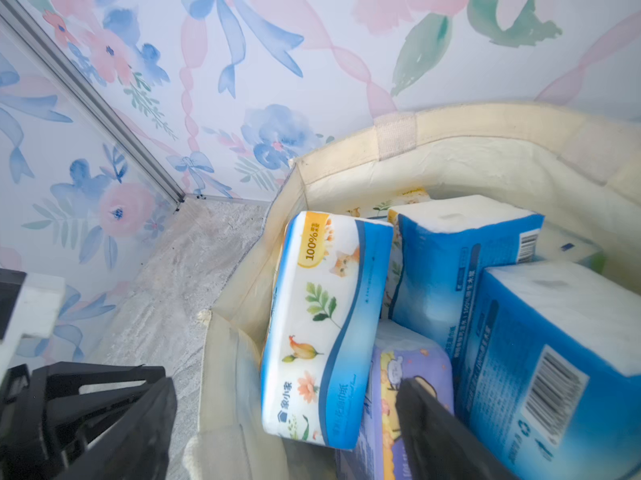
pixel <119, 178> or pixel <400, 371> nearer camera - Pixel <400, 371>
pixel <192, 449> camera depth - 13 cm
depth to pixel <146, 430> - 7 cm
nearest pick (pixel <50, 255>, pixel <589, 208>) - Pixel <589, 208>
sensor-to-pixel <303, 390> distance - 17 cm
